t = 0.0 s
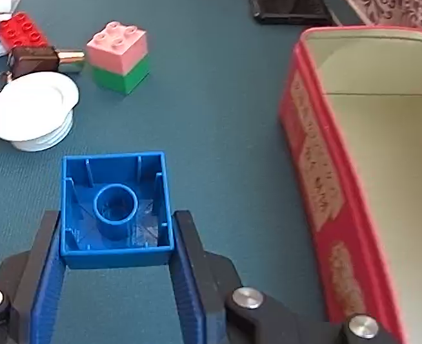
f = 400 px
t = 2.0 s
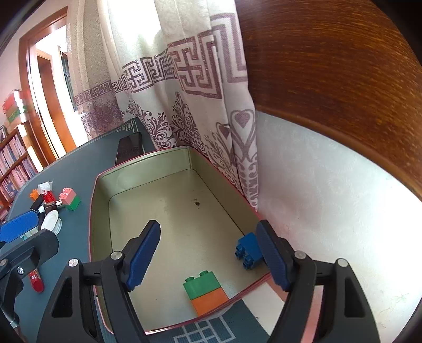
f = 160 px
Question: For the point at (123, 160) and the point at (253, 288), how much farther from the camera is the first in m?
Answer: 0.252 metres

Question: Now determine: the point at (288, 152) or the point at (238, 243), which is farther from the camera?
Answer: The point at (238, 243)

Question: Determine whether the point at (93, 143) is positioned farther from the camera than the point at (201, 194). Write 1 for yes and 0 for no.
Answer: 1

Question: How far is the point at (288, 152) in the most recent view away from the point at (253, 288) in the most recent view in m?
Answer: 0.112 metres

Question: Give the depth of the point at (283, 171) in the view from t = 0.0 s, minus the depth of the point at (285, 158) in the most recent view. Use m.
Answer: 0.134 metres

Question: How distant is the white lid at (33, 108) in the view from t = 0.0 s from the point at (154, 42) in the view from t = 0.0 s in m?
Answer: 0.129 metres

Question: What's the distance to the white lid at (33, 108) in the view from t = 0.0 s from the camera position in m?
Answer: 0.253 metres

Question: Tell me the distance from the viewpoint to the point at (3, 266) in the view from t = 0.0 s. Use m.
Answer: 0.089 metres

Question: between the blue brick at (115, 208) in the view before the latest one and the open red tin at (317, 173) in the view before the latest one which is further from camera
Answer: The open red tin

